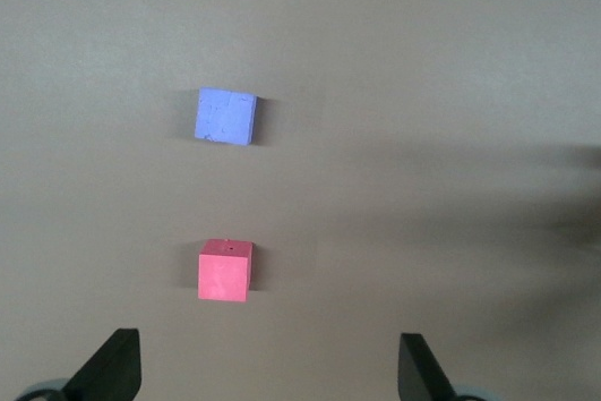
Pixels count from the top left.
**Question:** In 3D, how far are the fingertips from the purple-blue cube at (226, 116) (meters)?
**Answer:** 0.376

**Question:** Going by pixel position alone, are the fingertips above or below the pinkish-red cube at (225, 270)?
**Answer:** below

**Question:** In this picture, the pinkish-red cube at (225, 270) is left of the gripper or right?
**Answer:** left

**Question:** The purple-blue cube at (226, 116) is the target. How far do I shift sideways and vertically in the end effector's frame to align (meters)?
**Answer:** left 0.071, then up 0.119

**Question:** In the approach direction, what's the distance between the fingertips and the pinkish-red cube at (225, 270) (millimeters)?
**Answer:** 372

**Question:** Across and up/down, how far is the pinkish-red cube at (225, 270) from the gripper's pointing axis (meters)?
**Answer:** left 0.079, then down 0.067

